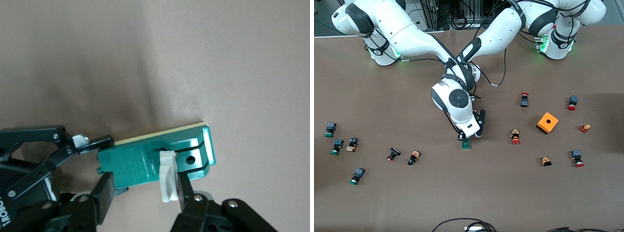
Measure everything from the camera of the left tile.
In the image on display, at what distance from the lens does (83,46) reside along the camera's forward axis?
0.661 ft

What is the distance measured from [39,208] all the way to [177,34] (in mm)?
193

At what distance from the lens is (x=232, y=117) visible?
217 millimetres

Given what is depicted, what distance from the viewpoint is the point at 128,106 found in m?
0.212

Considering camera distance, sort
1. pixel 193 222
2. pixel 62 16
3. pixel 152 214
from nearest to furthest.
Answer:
1. pixel 193 222
2. pixel 62 16
3. pixel 152 214

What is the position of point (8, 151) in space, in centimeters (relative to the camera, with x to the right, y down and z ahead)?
(-13.1, 3.1, 16.5)

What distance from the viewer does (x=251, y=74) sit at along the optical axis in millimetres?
211

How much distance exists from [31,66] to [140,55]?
120 millimetres

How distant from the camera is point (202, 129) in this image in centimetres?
19.2

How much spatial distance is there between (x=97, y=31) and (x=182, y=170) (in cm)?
16.9

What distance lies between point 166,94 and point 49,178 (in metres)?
0.146

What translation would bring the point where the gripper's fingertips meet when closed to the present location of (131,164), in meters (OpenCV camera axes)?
(-0.015, -0.011, 0.027)

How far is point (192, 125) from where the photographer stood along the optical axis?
214mm

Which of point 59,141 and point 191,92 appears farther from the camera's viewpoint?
point 191,92

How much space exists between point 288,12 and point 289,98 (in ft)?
0.307

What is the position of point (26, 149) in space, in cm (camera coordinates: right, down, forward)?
(-15.0, 3.8, 21.5)

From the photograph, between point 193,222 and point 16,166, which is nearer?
point 193,222

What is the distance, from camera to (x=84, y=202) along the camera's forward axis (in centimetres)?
11.4

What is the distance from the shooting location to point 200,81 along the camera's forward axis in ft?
0.689

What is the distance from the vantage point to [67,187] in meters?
0.224

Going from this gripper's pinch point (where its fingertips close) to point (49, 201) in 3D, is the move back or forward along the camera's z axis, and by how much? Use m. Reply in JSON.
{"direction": "back", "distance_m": 0.049}

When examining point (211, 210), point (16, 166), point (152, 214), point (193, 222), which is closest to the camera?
point (193, 222)

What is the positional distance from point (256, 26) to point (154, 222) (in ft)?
0.853

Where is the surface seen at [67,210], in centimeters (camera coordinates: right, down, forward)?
(-5.2, 5.5, 10.9)

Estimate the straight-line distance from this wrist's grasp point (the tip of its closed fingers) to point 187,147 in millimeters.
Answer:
52

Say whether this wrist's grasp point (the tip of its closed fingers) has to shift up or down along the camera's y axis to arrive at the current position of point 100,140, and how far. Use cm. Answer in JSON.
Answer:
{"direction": "up", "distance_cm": 3.5}
